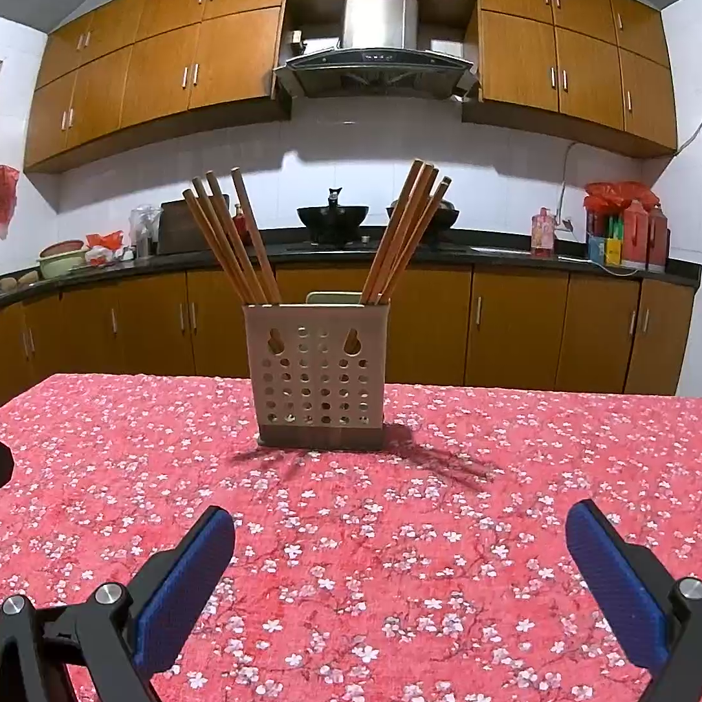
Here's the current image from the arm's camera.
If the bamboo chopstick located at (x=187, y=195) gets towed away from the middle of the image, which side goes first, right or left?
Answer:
Left
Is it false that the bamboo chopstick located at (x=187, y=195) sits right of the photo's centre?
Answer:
Yes
